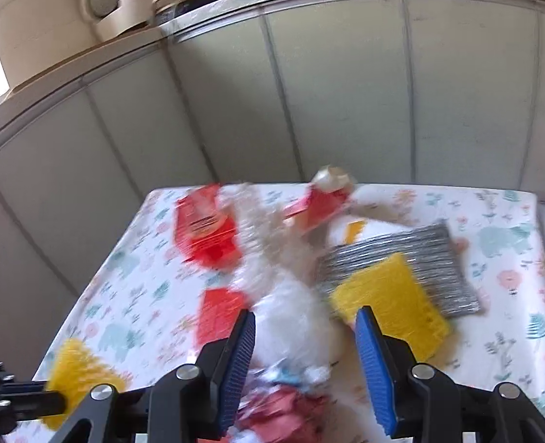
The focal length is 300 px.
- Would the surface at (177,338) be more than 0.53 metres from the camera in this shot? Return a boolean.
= false
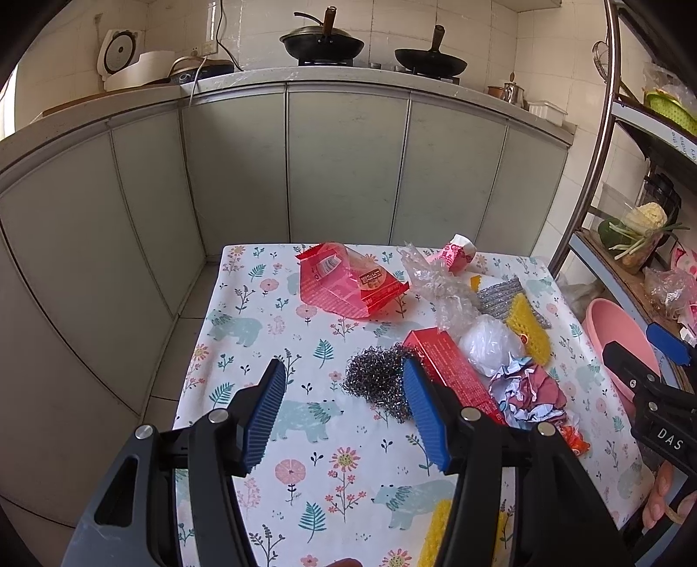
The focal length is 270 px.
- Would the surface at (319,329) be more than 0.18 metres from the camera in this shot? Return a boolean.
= true
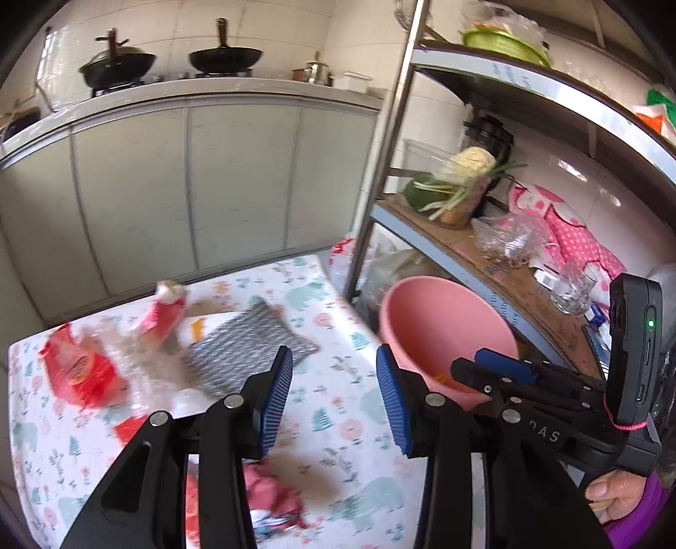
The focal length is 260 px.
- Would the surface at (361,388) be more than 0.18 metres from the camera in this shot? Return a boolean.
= true
